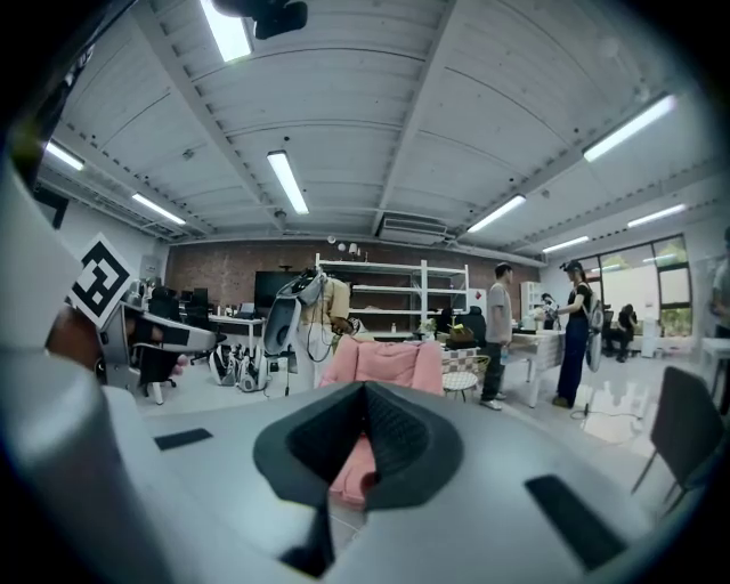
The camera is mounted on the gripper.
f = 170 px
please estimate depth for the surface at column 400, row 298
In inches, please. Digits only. 135.4
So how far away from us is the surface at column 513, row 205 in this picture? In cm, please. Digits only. 177.5
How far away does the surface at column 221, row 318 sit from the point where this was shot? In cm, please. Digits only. 261.9
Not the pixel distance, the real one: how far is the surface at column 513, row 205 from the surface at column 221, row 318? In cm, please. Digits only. 507.6
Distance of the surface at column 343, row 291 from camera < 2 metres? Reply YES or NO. YES.
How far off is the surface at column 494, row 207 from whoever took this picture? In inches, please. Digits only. 90.6
